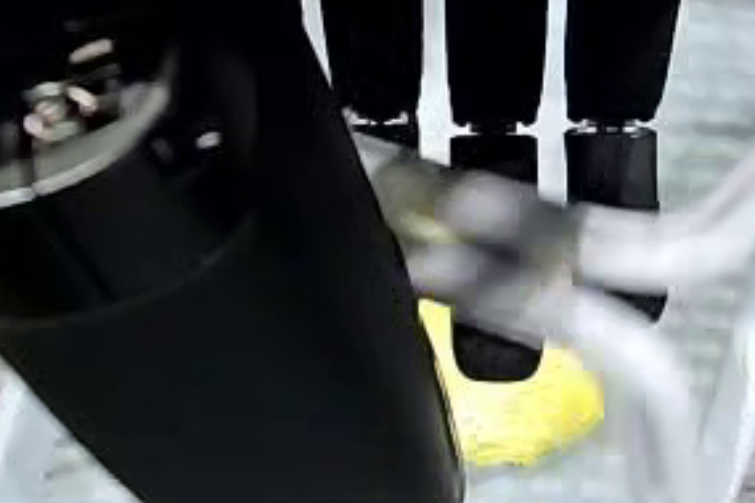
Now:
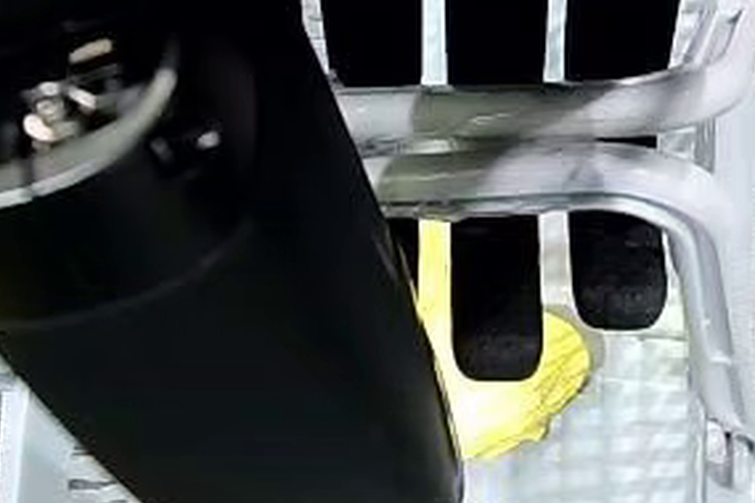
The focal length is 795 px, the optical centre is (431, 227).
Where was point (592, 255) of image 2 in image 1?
moved
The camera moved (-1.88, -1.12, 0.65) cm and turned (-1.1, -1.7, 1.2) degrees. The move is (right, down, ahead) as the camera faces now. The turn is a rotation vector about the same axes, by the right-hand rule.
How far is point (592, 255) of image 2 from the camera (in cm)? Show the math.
Match in image 1: it moved, so can't triangulate
Depth ≈ 13.7 cm
